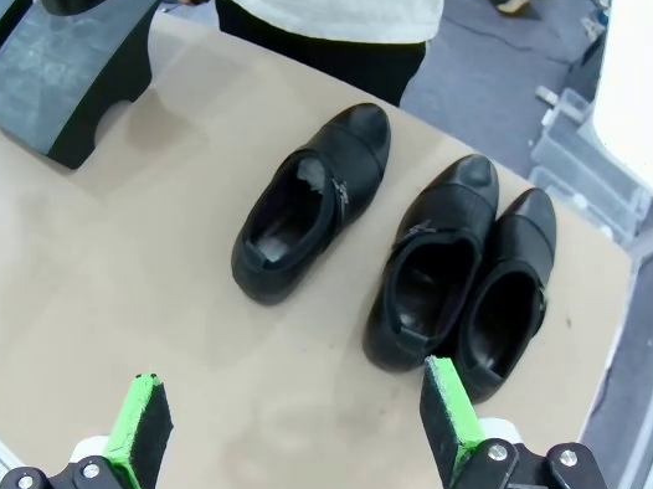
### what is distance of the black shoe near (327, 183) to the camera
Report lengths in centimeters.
Estimated at 40.5cm.

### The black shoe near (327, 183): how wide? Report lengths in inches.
Close to 3.3in.

